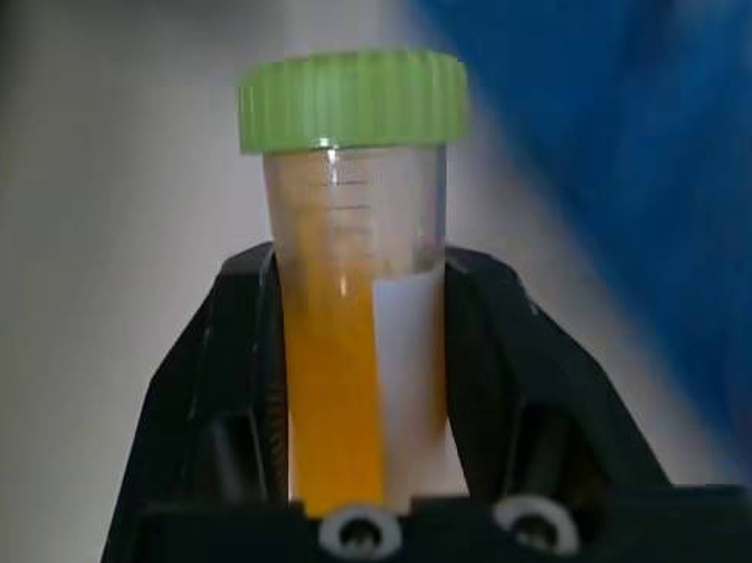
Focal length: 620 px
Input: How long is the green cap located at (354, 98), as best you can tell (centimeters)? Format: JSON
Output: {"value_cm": 3.1}
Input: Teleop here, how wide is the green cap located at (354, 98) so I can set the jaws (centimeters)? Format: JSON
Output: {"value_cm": 1.2}
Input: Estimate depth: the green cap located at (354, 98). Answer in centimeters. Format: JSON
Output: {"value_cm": 7.5}
